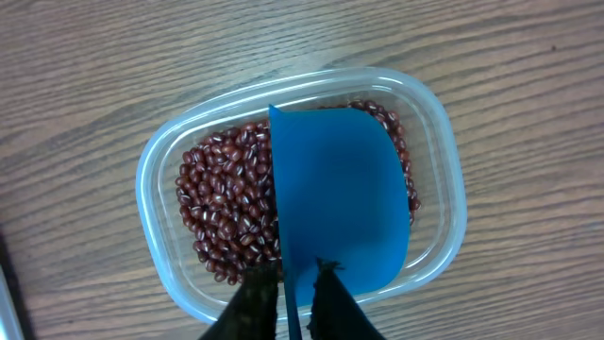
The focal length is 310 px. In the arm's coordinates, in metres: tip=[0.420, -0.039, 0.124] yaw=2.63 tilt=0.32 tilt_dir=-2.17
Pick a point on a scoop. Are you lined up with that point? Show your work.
Scoop: pixel (343, 206)
Where the gripper would land: (295, 196)
Error right in the image ≈ 0.017 m
Error up in the image ≈ 0.019 m, ignoring height (the point only appears below the landing spot because of the viewpoint)
Image right, in the arm's axes = (cos(yaw), sin(yaw)) = (cos(2.63), sin(2.63)) = (-0.872, 0.490)
Image up, in the arm's axes = (-sin(yaw), cos(yaw)) = (-0.490, -0.872)
Move = error right × image right + error up × image up = 0.017 × (-0.872, 0.490) + 0.019 × (-0.490, -0.872) = (-0.024, -0.008) m
Goal = tip + move = (0.420, -0.039) + (-0.024, -0.008) = (0.396, -0.047) m
Distance to move = √((-0.024)² + (-0.008)²) = 0.025 m
Lined up (within 0.02 m)? 0.025 ≥ 0.02, so no
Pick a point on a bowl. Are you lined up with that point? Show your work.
Bowl: pixel (309, 91)
Where the gripper would land: (295, 196)
Error right in the image ≈ 0.006 m
Error up in the image ≈ 0.067 m
Image right, in the arm's axes = (cos(yaw), sin(yaw)) = (cos(2.63), sin(2.63)) = (-0.872, 0.490)
Image up, in the arm's axes = (-sin(yaw), cos(yaw)) = (-0.490, -0.872)
Move = error right × image right + error up × image up = 0.006 × (-0.872, 0.490) + 0.067 × (-0.490, -0.872) = (-0.038, -0.055) m
Goal = tip + move = (0.420, -0.039) + (-0.038, -0.055) = (0.382, -0.094) m
Distance to move = √((-0.038)² + (-0.055)²) = 0.067 m
Lined up (within 0.02 m)? 0.067 ≥ 0.02, so no
